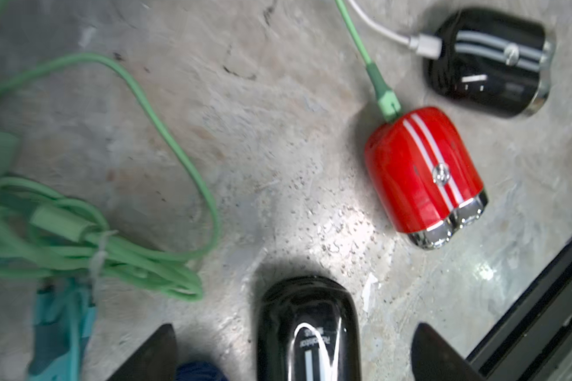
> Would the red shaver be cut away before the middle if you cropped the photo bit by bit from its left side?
no
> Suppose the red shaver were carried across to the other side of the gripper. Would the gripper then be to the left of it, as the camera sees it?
no
